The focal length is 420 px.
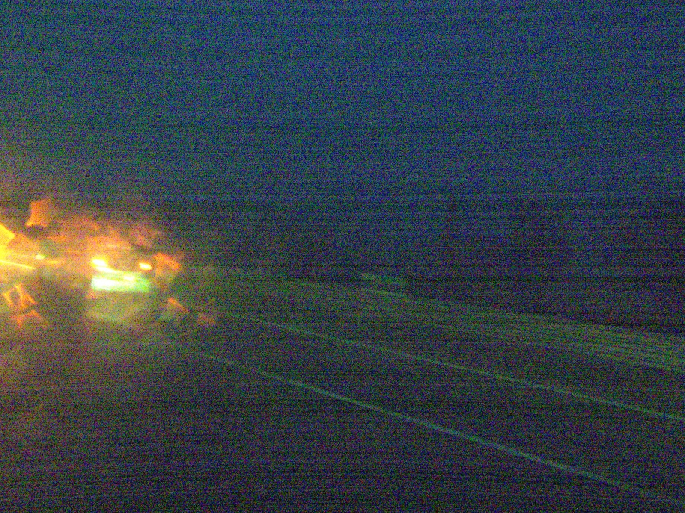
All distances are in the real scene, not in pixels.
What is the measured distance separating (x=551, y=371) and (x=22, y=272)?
1113 centimetres

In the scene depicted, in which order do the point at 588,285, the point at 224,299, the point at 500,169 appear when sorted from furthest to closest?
1. the point at 224,299
2. the point at 588,285
3. the point at 500,169

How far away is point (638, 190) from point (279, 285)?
13.3m

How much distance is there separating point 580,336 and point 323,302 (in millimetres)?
7183

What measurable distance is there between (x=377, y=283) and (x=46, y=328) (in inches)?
336

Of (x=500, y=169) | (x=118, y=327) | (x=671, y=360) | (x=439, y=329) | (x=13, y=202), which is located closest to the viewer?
(x=500, y=169)

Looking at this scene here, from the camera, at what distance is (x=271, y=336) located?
8878 mm

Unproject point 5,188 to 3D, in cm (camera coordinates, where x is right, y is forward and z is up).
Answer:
(-2708, 3286, 524)

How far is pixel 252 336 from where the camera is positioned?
8618mm

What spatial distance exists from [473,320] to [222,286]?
9.16 meters

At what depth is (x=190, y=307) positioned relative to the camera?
1127cm

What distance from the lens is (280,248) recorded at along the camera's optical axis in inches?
744

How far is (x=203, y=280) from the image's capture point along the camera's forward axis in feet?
53.5

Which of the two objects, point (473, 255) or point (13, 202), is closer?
point (473, 255)

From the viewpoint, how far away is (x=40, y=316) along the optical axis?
7185mm

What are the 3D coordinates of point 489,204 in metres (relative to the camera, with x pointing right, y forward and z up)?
(0.48, 1.42, 0.16)

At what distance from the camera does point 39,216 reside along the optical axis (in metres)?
31.1

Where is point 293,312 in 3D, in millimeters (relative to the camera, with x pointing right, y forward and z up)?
(-1651, 13848, -1774)

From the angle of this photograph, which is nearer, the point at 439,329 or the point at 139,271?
the point at 139,271

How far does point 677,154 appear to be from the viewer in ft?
4.87

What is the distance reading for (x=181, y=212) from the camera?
21536 mm

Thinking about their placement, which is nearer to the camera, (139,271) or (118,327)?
(118,327)

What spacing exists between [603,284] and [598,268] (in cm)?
50
